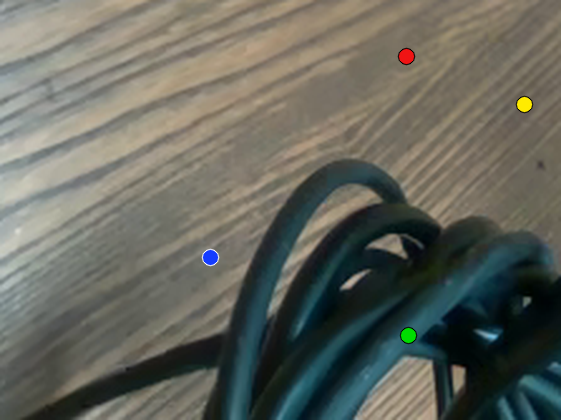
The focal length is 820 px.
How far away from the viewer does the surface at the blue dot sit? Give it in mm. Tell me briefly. About 224 mm from the camera.
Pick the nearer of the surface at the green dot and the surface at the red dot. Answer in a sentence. The surface at the green dot is nearer the lens.
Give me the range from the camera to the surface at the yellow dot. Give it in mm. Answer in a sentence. The surface at the yellow dot sits about 307 mm away.
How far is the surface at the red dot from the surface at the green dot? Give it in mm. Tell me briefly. Just about 183 mm.
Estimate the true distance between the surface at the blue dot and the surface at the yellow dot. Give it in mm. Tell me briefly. Approximately 146 mm.
